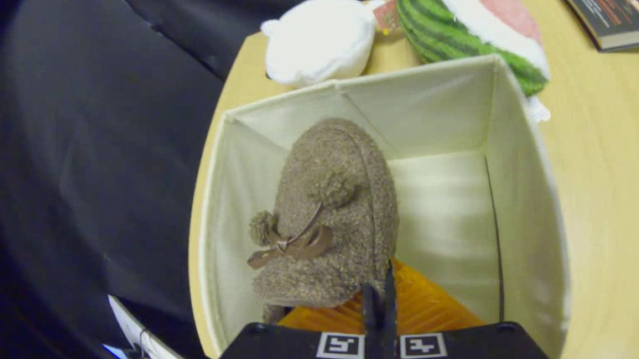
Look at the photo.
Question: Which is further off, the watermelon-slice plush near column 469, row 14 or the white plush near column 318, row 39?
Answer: the white plush

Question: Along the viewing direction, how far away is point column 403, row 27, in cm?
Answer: 25.0 cm

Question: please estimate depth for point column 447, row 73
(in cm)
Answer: 12.1 cm

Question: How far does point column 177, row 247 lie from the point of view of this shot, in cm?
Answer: 80.7 cm

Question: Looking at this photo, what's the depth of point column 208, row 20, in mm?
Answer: 585 mm

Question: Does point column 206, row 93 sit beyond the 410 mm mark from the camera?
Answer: yes

